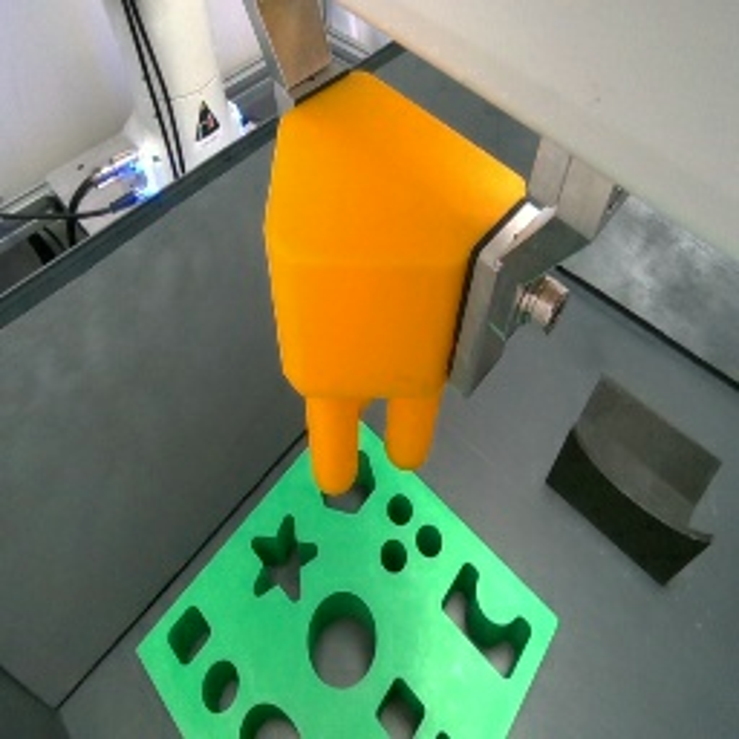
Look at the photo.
Give a pixel on the green board, and its distance along the optical axis in centimeters.
267,622, 34.7 cm
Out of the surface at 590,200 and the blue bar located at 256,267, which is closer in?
not in frame
I'd like the distance from the camera to the surface at 665,339.
~54.0 cm
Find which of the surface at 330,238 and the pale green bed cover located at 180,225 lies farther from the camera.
not in view
Distance of the surface at 264,145 from the lens?
~45.3 cm
